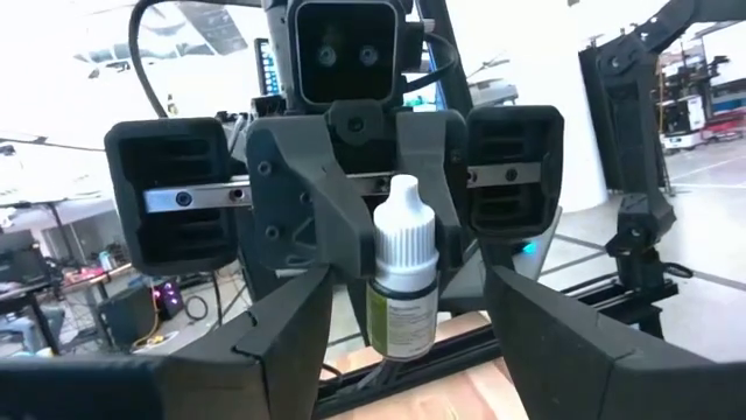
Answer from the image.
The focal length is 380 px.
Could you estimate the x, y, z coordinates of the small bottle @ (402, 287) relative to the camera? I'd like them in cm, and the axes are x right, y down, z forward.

(0.6, 1.7, 8.6)

